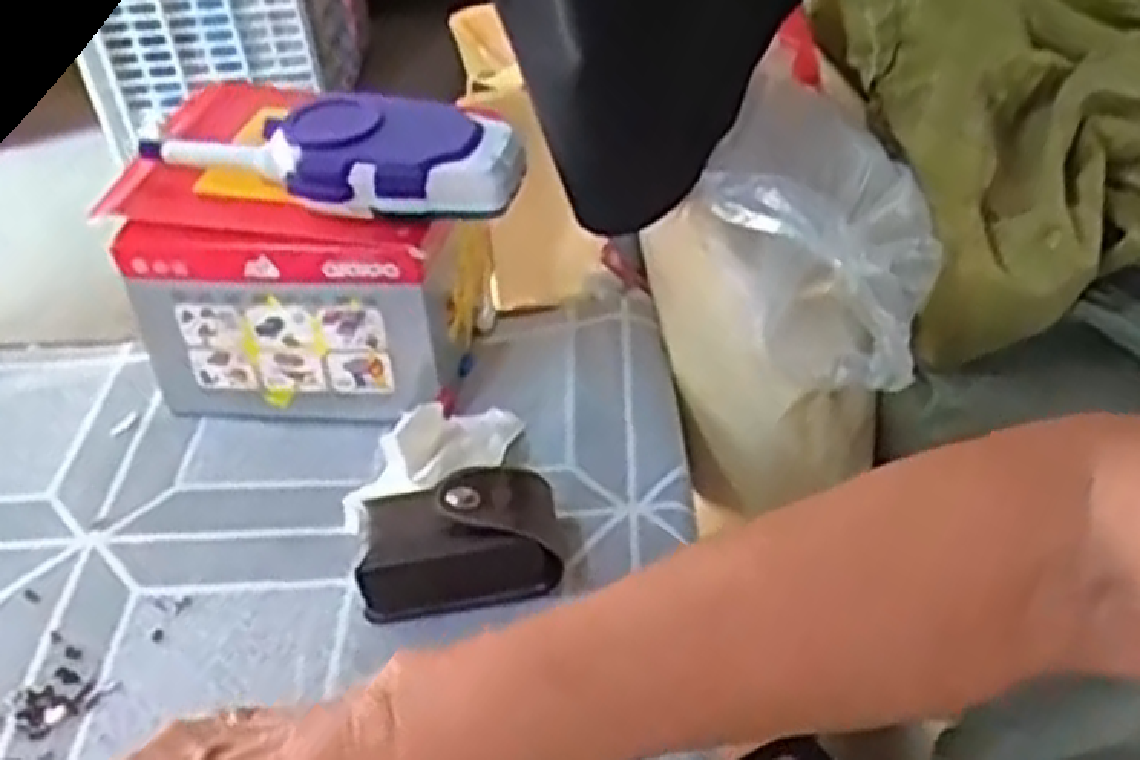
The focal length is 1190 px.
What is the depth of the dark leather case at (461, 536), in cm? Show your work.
Edge pixels: (355, 574), (565, 536)
True span ≈ 8.7 cm
Span in pixels = √((565 − 355)² + (574 − 536)²) = 213 px
Depth = focal length × true span ÷ span in pixels = 1190 × 8.7 ÷ 213 = 48.6 cm
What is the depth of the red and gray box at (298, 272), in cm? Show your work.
Edge pixels: (108, 252), (490, 252)
True span ≈ 18.8 cm
Span in pixels = 490 − 108 = 382 px
Depth = focal length × true span ÷ span in pixels = 1190 × 18.8 ÷ 382 = 58.6 cm
